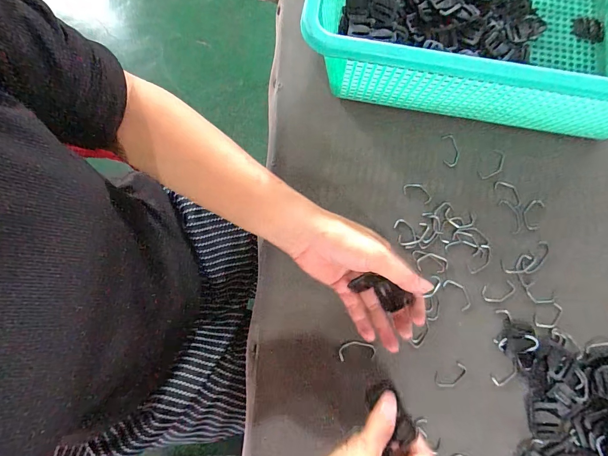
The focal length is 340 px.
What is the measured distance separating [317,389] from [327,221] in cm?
18.0

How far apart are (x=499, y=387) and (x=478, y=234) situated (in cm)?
15.3

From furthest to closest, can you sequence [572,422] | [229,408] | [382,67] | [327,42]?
1. [229,408]
2. [572,422]
3. [382,67]
4. [327,42]

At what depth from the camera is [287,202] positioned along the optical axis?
11.27 inches

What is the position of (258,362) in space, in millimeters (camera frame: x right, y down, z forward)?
(-47, 138, 355)

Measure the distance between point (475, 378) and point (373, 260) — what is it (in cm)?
18.2

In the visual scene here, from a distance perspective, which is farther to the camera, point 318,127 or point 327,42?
point 318,127

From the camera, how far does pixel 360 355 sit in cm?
34.5

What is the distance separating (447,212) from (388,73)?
160mm

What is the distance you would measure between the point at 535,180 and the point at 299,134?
269mm

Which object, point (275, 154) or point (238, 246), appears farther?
point (238, 246)

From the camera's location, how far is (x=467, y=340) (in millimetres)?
346

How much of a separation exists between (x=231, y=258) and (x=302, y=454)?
0.794 feet

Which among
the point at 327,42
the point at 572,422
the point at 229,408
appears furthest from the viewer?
the point at 229,408

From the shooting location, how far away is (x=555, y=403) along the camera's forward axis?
333 mm

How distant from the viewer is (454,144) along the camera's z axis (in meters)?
0.38

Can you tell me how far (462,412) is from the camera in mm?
336

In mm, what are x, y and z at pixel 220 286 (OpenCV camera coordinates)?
(-115, 79, 468)

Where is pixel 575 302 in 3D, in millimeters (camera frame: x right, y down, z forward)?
(284, 77, 353)

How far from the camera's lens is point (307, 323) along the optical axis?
357 millimetres

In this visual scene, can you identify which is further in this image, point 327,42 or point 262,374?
point 262,374

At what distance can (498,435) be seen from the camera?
0.33m

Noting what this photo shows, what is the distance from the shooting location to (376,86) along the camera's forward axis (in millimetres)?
332
